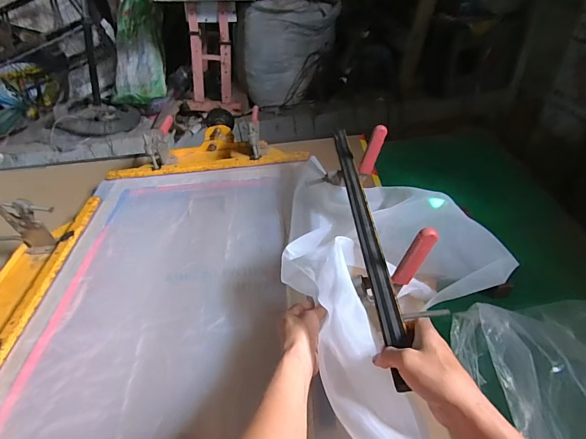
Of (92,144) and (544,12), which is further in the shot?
(92,144)

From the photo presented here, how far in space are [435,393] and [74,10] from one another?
286.0cm

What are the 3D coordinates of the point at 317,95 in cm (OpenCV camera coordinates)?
(13.3, -66.4, 190.5)

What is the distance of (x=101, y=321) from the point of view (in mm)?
693

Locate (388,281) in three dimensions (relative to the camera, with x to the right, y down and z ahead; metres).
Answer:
(0.135, 0.087, 0.503)

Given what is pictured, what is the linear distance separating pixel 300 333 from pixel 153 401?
0.891 ft

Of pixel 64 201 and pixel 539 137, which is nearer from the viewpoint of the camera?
pixel 64 201

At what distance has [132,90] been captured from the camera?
2.090 metres

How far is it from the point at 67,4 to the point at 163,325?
2459mm

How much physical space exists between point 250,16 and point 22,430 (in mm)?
1811

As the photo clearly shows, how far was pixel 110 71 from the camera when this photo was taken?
91.70 inches

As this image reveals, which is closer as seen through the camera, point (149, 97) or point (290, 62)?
point (290, 62)

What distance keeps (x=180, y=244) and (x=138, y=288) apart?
14.2 centimetres

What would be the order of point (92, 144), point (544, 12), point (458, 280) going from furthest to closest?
point (92, 144), point (544, 12), point (458, 280)

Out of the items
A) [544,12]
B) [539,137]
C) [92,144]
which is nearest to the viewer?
[544,12]

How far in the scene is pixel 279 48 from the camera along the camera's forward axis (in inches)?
70.59

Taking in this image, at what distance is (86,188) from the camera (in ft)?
3.918

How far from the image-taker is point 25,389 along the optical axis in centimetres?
59.5

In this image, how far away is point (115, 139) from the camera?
77.04 inches

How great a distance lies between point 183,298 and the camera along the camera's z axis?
2.366 feet

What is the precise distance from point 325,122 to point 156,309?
4.709 ft

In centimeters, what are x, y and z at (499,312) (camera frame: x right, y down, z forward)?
(32.3, 14.5, 55.7)

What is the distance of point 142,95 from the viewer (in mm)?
2092
